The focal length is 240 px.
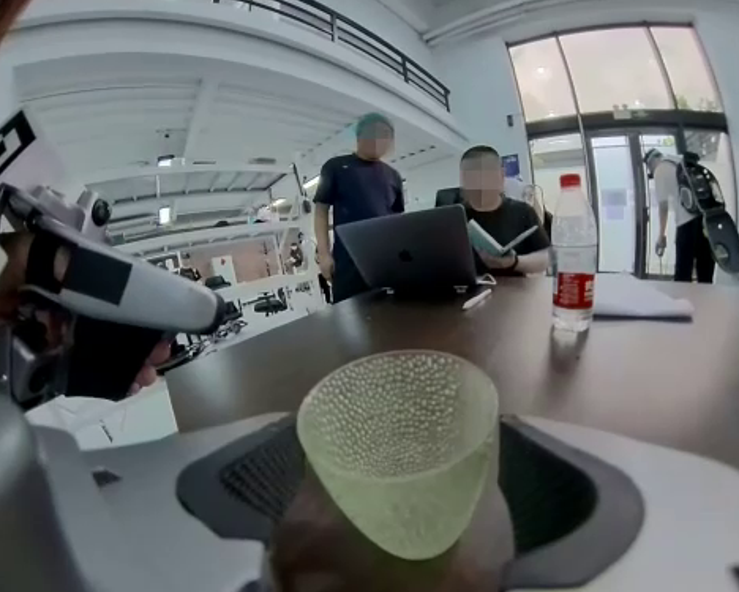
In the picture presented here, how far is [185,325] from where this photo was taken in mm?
101

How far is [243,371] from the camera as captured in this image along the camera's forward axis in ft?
1.165

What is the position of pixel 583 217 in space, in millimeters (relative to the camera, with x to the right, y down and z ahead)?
(276, -106, 231)

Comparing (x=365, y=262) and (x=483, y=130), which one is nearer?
(x=365, y=262)

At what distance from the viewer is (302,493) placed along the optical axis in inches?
5.78

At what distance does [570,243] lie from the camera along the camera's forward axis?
24.7 cm

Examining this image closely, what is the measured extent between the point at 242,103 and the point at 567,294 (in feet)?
10.138

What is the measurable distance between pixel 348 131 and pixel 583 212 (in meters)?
3.766

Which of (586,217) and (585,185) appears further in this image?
(585,185)

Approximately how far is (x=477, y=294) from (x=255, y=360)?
19.34 inches

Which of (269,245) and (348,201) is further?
(269,245)

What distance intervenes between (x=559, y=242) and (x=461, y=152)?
432.8 cm

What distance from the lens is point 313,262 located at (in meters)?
1.855

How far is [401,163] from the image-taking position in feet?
14.751

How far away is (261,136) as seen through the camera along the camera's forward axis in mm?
2824

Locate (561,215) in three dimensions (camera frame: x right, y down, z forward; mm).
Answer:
(257, -112, 254)

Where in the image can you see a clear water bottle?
(572, 261)

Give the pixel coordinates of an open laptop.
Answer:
[405, 251]

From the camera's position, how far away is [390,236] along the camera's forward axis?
1.700 feet
